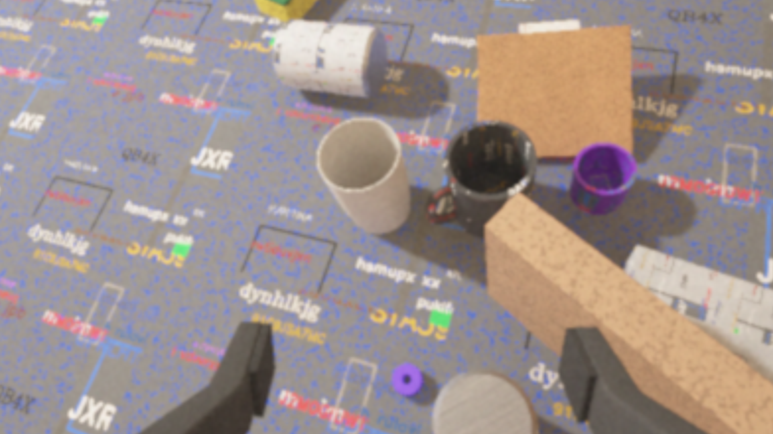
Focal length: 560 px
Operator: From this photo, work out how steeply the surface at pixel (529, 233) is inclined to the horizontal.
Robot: 0°
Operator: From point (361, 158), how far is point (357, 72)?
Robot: 9.6 cm
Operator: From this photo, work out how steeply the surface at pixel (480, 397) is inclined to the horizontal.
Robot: 0°
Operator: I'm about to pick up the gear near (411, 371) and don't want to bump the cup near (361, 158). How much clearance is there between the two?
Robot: 12.9 cm
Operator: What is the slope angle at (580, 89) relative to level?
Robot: 26°
